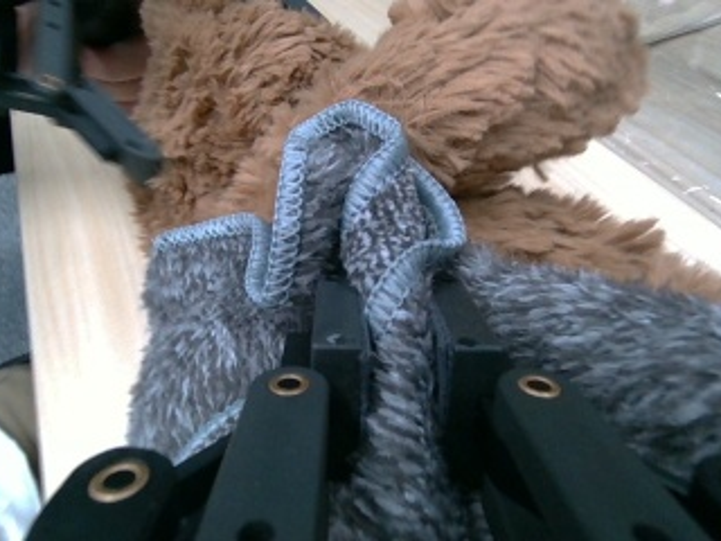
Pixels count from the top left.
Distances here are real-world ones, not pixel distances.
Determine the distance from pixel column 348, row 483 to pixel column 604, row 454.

That's roughly 1.4 in.

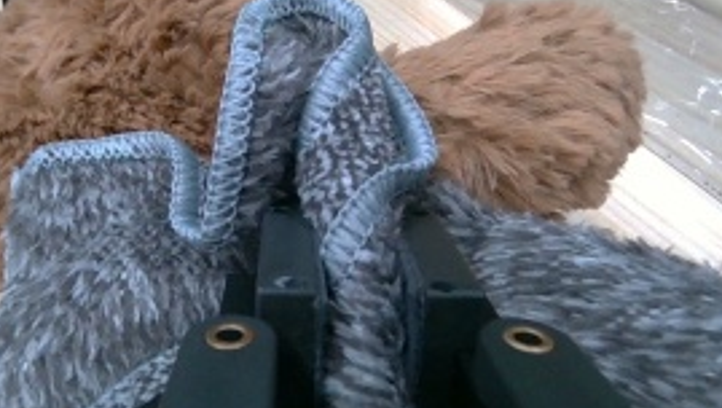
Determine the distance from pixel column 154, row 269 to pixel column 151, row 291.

That's roughly 0.2 in.

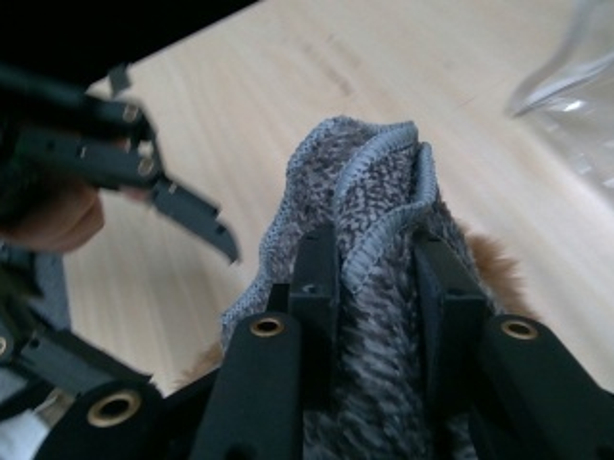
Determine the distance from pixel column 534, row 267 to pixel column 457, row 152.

That's roughly 3.9 in.

